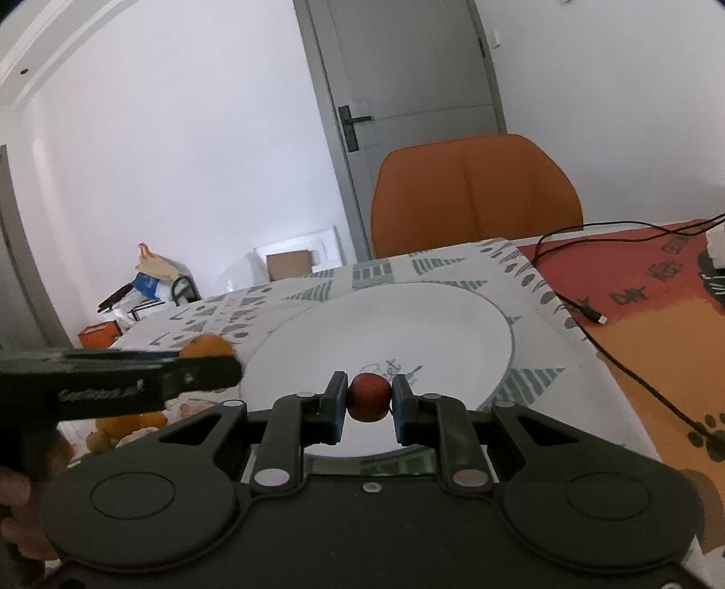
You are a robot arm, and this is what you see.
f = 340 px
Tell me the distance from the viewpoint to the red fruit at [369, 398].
11.5 cm
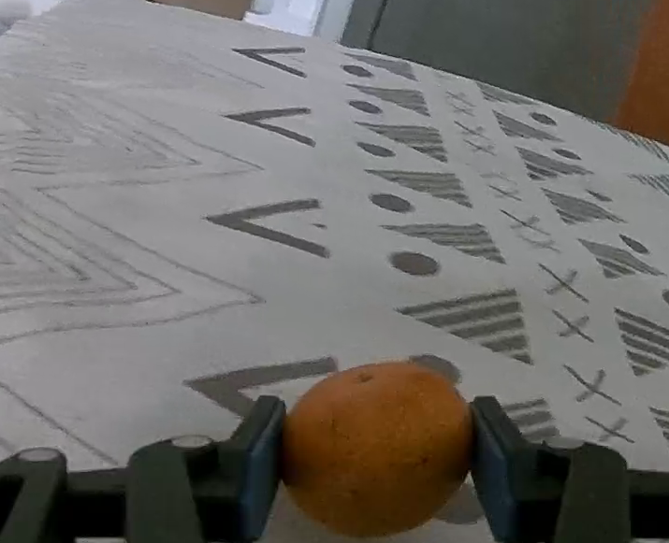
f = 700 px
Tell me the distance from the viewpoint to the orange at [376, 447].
12.0 cm
